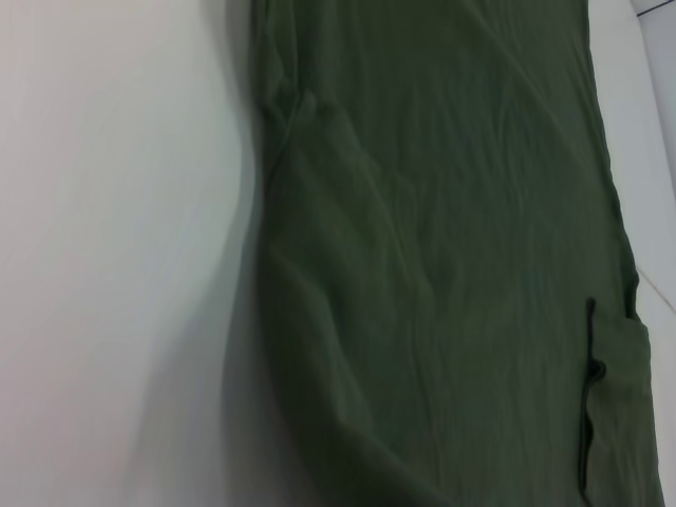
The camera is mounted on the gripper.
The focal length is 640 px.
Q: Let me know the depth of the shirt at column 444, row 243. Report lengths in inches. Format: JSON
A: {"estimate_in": 13.4}
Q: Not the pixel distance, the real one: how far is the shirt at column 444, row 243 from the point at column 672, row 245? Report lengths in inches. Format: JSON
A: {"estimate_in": 25.9}
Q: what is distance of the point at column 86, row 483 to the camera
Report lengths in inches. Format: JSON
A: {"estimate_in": 6.3}
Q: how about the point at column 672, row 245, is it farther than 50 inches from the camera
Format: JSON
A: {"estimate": false}
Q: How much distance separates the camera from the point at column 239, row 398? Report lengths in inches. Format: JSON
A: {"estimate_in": 8.1}
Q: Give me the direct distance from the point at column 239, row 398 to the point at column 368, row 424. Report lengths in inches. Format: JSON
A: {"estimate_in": 2.4}
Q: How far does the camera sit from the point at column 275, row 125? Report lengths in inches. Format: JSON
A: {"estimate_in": 9.6}
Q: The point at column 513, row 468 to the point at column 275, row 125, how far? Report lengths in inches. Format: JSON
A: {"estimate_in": 8.8}
